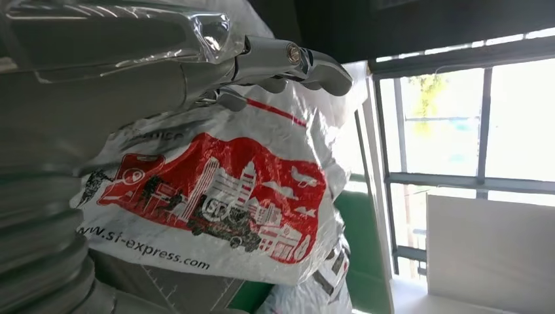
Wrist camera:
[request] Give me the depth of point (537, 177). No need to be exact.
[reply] In this image, the depth of point (537, 177) is roughly 253 centimeters.
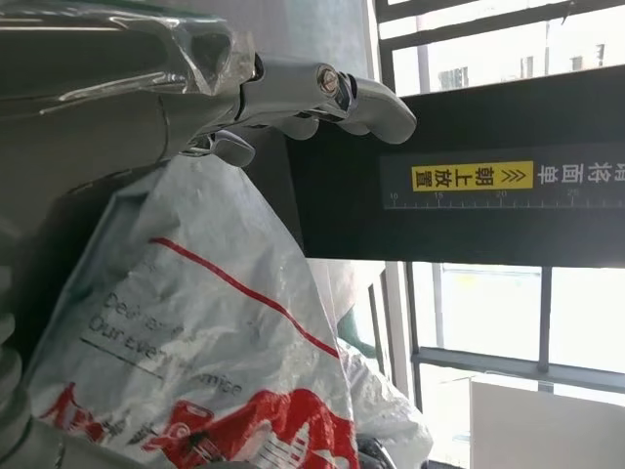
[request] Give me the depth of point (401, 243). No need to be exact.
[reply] In this image, the depth of point (401, 243) is roughly 39 centimeters.
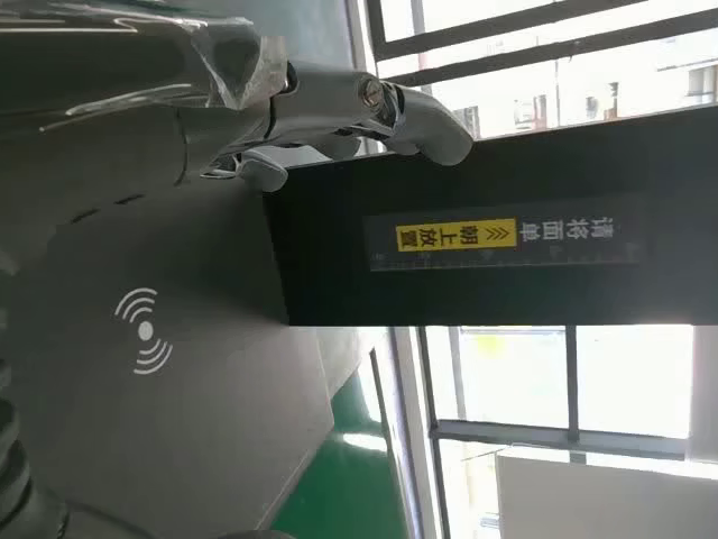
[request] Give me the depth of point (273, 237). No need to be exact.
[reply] In this image, the depth of point (273, 237) is roughly 44 centimeters.
